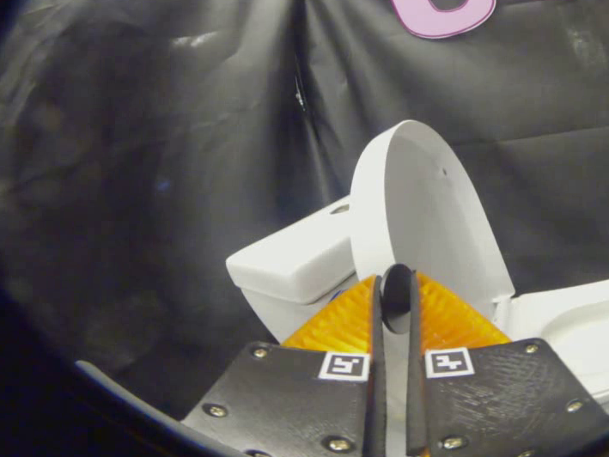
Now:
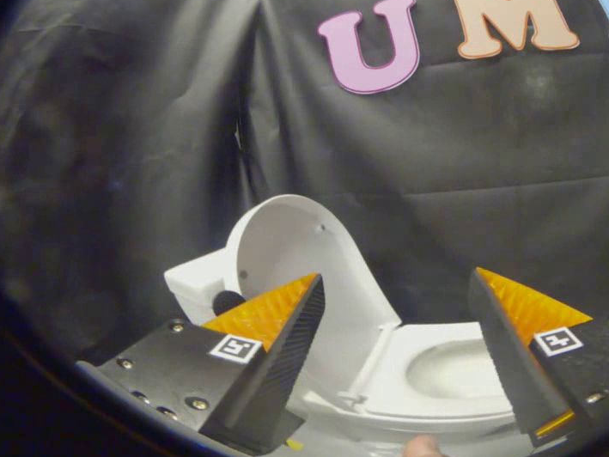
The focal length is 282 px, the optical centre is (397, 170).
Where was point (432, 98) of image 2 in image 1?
[515, 37]
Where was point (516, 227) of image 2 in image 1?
out of view
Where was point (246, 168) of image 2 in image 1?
[312, 129]
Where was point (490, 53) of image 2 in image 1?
out of view
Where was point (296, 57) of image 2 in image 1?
[354, 12]
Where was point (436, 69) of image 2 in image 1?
[515, 8]
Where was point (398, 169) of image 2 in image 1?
[492, 116]
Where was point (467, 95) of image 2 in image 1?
[553, 33]
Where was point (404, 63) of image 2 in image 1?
[480, 4]
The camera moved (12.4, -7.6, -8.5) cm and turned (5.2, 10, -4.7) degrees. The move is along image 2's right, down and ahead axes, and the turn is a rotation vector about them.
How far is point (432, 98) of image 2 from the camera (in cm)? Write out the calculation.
Match in image 1: (515, 37)
Lens distortion: too large to triangulate
Depth by eye ≈ 75.4 cm
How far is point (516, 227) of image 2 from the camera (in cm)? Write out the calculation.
Match in image 1: out of view, so can't triangulate
Depth by eye ≈ 72.7 cm
